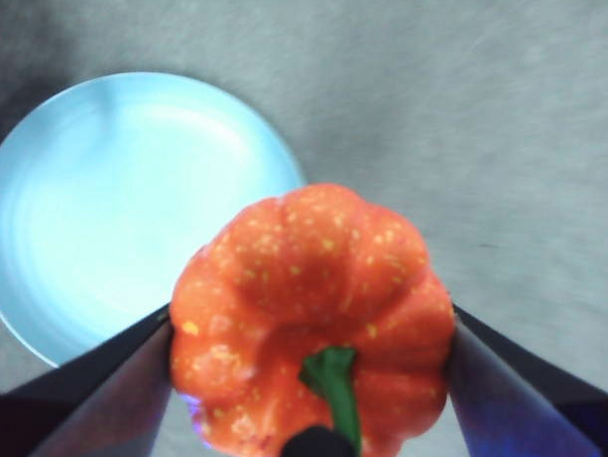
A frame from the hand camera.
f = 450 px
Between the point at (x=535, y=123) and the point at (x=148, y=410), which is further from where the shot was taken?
The point at (x=535, y=123)
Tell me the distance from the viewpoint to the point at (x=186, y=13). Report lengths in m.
Roughly 0.33 metres
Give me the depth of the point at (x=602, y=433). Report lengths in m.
Roughly 0.07 metres
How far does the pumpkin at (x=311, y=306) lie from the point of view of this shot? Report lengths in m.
Roughly 0.10 metres
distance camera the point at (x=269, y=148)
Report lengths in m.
Roughly 0.32 metres
